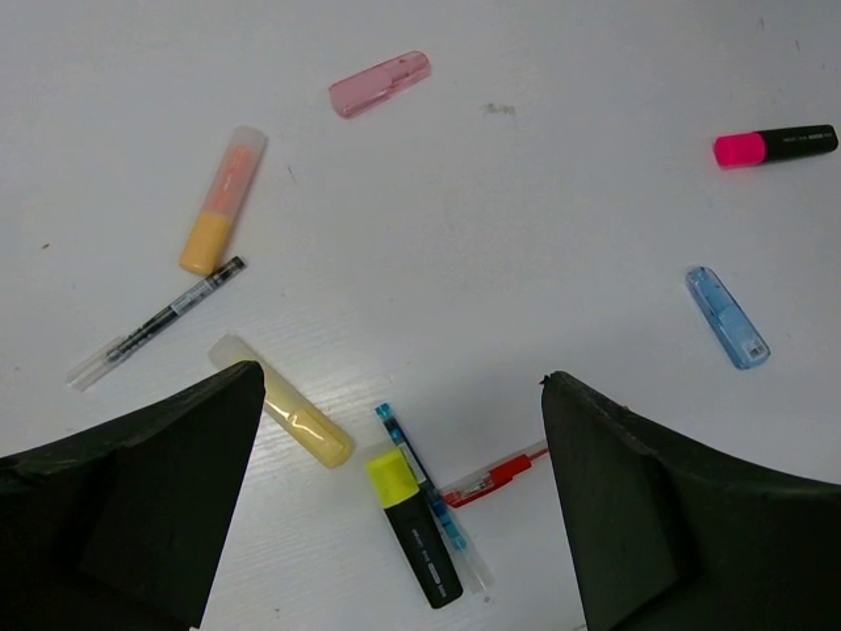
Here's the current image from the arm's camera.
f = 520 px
How far apart sideways are the gripper tips and the orange highlighter at 224,199, and in what direction? Measure in millimetres. Reply in plain English. To be in line with the orange highlighter at 224,199, the fingertips should slide 138 millimeters to the left.
Distance, please: fingertips to the red pen at 492,476. Measure in millimetres. Reply in plain English. The red pen at 492,476 is located 234 millimeters from the end effector's fingertips.
How far must the fingertips go to be at the flat pink eraser at 380,84? Measure in millimetres. Reply in plain English. From the fingertips, the distance to the flat pink eraser at 380,84 comes to 329 millimeters.
Tell me which way, left or right, the TCP should go for the pale yellow highlighter at 283,401. Reply in plain English. Aligning the TCP with the pale yellow highlighter at 283,401 requires a shift to the left.
Along the gripper's pointing direction, would the pink-and-black highlighter at 777,145 lie beyond a 650 millimeters advance? No.
Along the approach vector, what's the offset from the TCP to the slim blue pen at 390,429? Measure in millimetres. Reply in plain English. Looking down the gripper's axis, the fingertips are behind the slim blue pen at 390,429 by 86 millimeters.
What's the approach-axis offset to the yellow-capped black highlighter at 411,523 from the fingertips? Measure in millimetres. Reply in plain English. In the pointing direction, the distance still to close between the jaws and the yellow-capped black highlighter at 411,523 is 29 millimeters.
